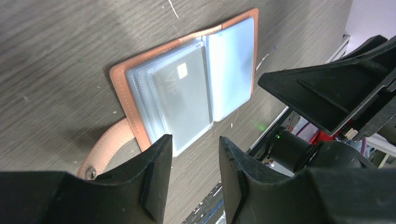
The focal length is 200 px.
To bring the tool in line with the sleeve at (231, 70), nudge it right.
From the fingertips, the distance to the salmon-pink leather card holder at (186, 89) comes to 4.4 cm.
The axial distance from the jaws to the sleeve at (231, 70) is 7.7 cm.
